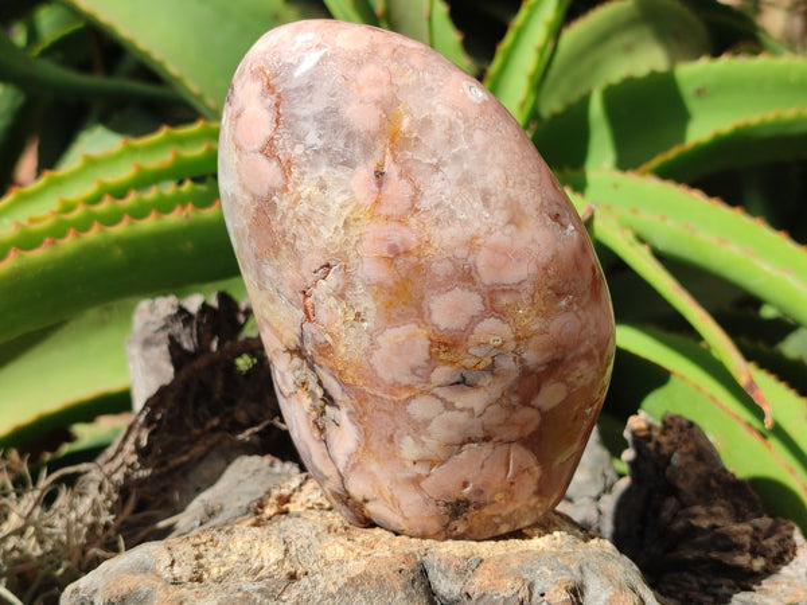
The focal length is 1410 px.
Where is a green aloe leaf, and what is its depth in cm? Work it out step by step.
Pixel: (681, 304)
Edges: (600, 215), (770, 425)
Span in the image = √((770 − 600)² + (425 − 215)²) = 270 px
Actual span ≈ 7.7 cm
Depth = focal length × actual span ÷ span in the image = 1410 × 7.7 ÷ 270 = 40.2 cm
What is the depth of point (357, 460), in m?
0.38
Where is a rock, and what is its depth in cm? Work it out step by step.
Pixel: (412, 283)
Edges: (303, 24), (513, 529)
Span in the image = √((513 − 303)² + (529 − 24)²) = 547 px
Actual span ≈ 13.8 cm
Depth = focal length × actual span ÷ span in the image = 1410 × 13.8 ÷ 547 = 35.6 cm
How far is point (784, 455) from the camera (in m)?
0.43
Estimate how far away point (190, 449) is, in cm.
43.9
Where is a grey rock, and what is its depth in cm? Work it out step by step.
Pixel: (232, 494)
Edges: (170, 534), (293, 463)
Span in the image = √((293 − 170)² + (534 − 463)²) = 142 px
Actual span ≈ 4.2 cm
Depth = focal length × actual span ÷ span in the image = 1410 × 4.2 ÷ 142 = 41.7 cm
